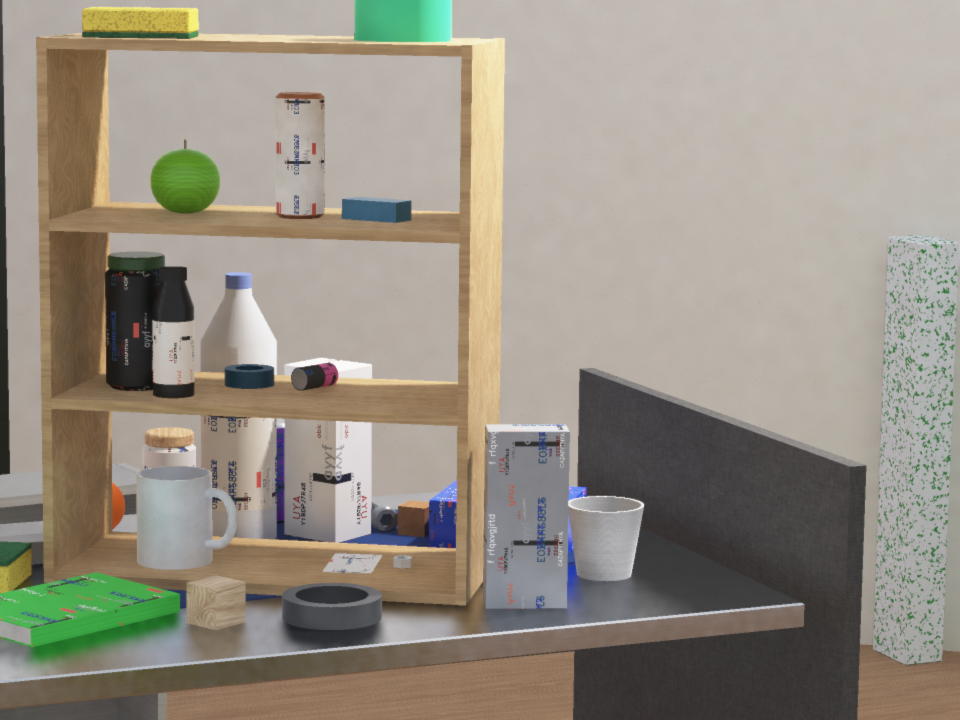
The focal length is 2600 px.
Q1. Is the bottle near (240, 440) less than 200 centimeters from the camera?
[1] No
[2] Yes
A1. [1]

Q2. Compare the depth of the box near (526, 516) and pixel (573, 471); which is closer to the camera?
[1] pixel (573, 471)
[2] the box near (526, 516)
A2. [2]

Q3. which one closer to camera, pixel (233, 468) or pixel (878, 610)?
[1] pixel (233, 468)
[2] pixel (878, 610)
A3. [1]

